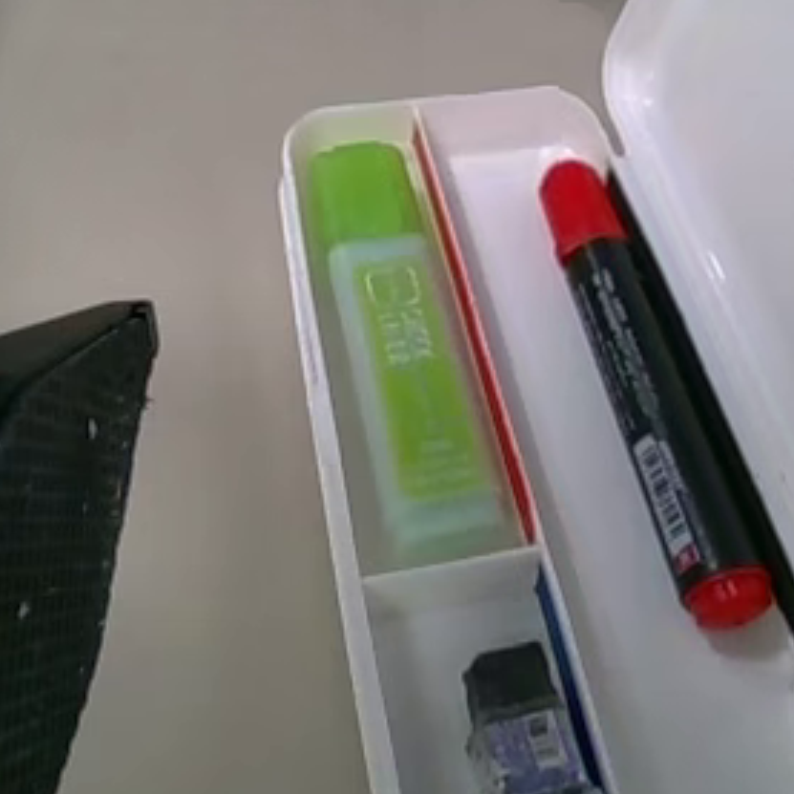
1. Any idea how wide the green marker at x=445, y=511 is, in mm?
Around 24mm, I'd say.
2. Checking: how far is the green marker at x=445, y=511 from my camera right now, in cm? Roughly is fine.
I'd say 22cm.
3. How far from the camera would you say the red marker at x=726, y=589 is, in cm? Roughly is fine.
20cm, roughly.
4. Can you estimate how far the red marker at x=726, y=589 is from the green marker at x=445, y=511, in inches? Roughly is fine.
About 2in, straight-line.
